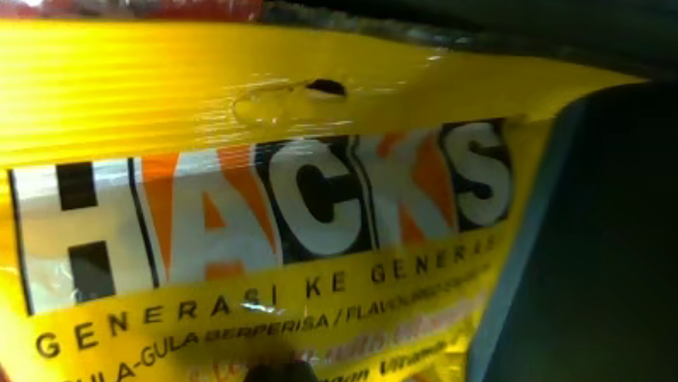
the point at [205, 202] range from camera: 10.0 cm
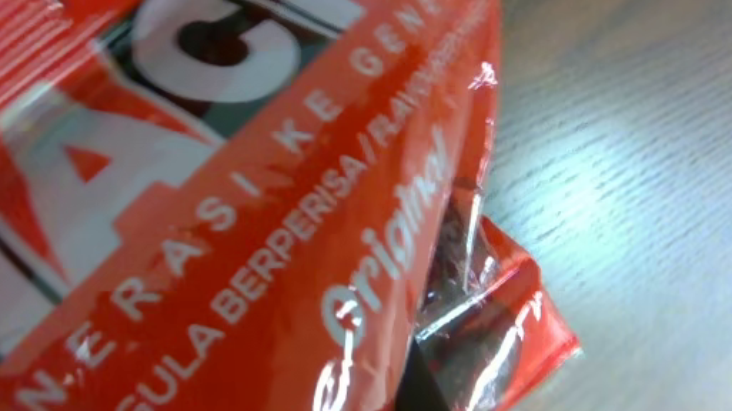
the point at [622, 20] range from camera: 14.4 cm
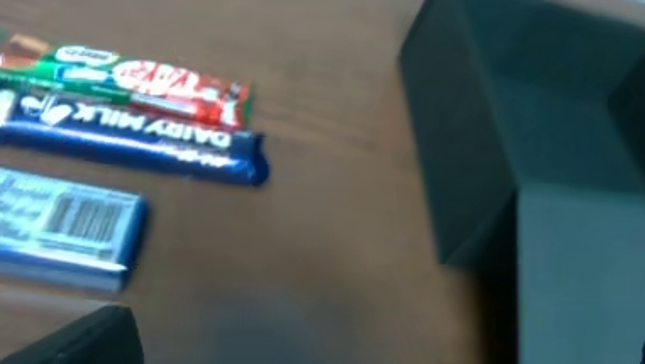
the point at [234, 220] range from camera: 28.1 cm
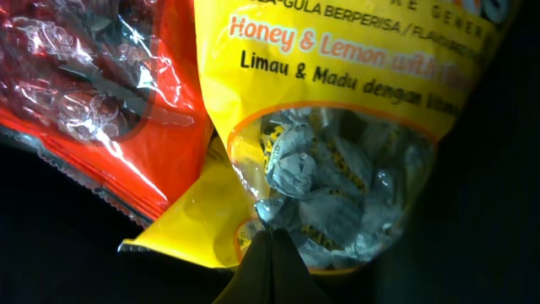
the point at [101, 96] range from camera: 8.8 cm
